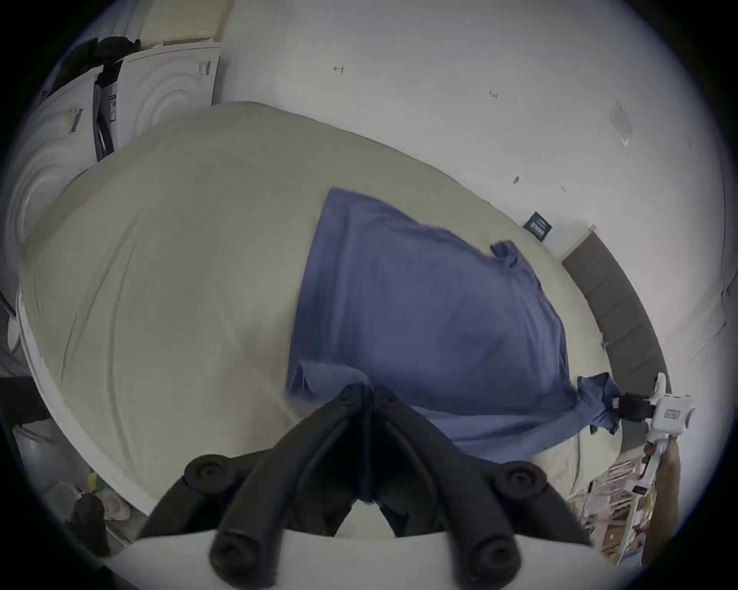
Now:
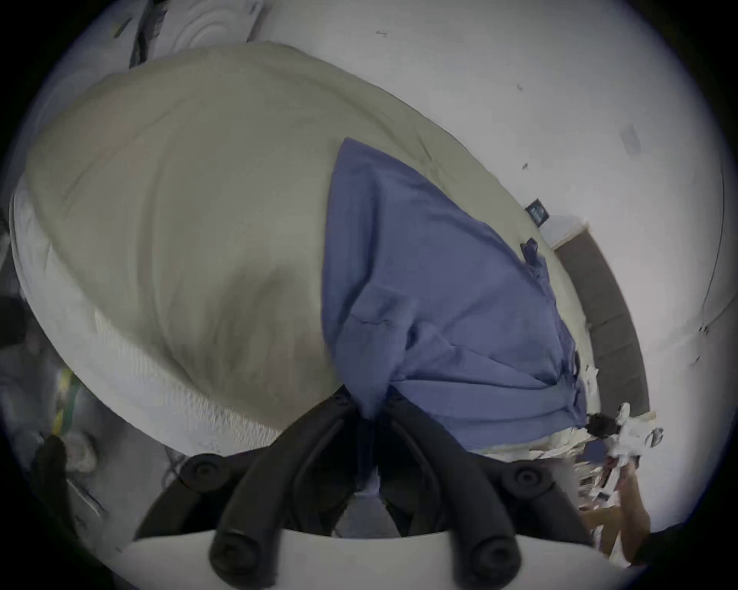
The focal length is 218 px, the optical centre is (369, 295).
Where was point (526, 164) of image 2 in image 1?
[516, 178]
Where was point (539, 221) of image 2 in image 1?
[541, 235]
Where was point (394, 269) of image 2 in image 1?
hidden
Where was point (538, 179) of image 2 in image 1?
[533, 191]
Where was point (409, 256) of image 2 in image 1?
hidden
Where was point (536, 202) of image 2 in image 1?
[535, 215]
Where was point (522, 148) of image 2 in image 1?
[510, 161]
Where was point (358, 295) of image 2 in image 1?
hidden
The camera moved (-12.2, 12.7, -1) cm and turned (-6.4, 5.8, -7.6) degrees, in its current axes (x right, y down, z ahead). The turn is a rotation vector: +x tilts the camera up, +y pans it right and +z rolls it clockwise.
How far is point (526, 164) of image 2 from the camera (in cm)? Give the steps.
Match in image 1: (516, 178)
Lens distortion: too large to triangulate
Estimated depth ≈ 84.7 cm
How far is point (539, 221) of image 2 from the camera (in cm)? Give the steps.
Match in image 1: (541, 235)
Lens distortion: too large to triangulate
Estimated depth ≈ 107.8 cm
